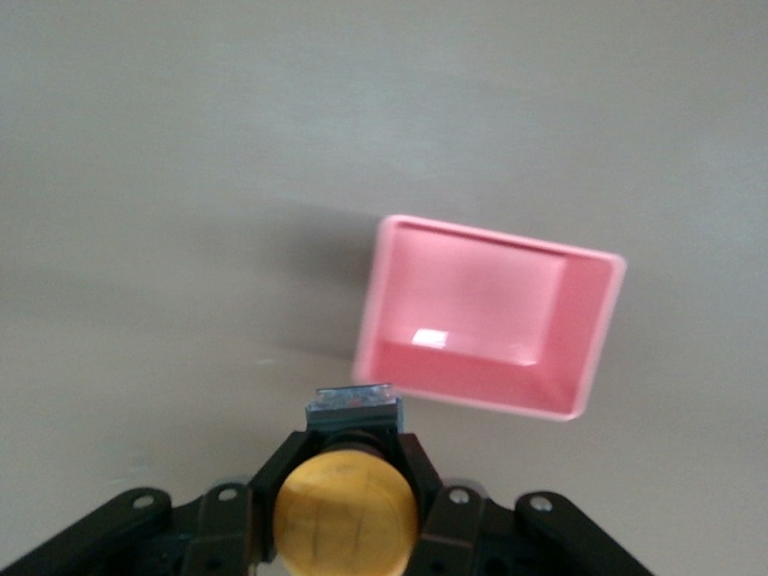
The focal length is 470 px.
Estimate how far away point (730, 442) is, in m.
0.374
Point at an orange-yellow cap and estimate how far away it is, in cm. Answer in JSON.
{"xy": [346, 509], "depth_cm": 11.6}
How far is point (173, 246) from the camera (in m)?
0.341
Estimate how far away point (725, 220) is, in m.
0.336
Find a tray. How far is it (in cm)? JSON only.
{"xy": [576, 359], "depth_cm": 30.1}
